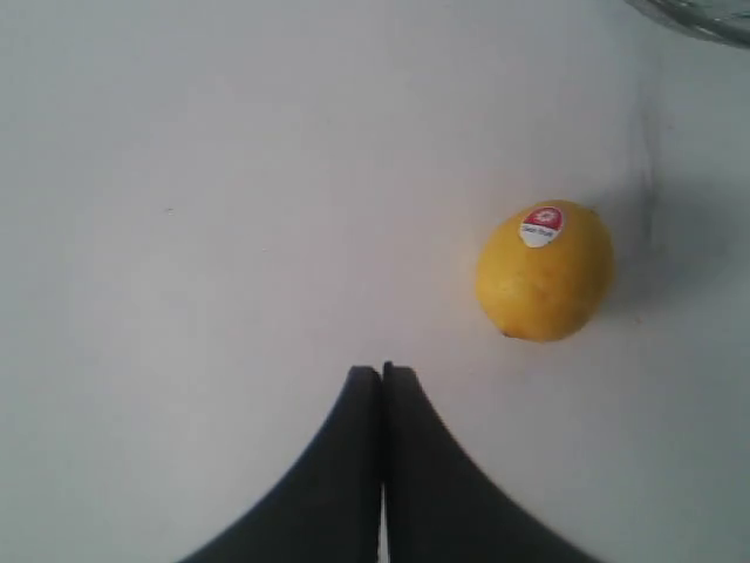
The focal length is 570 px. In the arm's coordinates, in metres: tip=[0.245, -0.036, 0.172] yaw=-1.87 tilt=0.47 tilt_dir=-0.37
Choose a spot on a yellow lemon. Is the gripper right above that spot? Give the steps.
Yellow lemon: at (545, 270)
Going straight down, the gripper lands at: (364, 356)
Error right in the image ≈ 0.072 m
Error up in the image ≈ 0.038 m
Image right, in the arm's axes = (cos(yaw), sin(yaw)) = (cos(-1.87), sin(-1.87)) = (-0.295, -0.956)
Image up, in the arm's axes = (-sin(yaw), cos(yaw)) = (0.956, -0.295)
Move = error right * image right + error up * image up = 0.072 * (-0.295, -0.956) + 0.038 * (0.956, -0.295) = (0.015, -0.080) m
Goal = tip + move = (0.245, -0.036) + (0.015, -0.080) = (0.260, -0.116) m
Distance to move = sqrt(0.015^2 + (-0.080)^2) = 0.081 m
Lined up (within 0.02 m)? 0.081 >= 0.02, so no
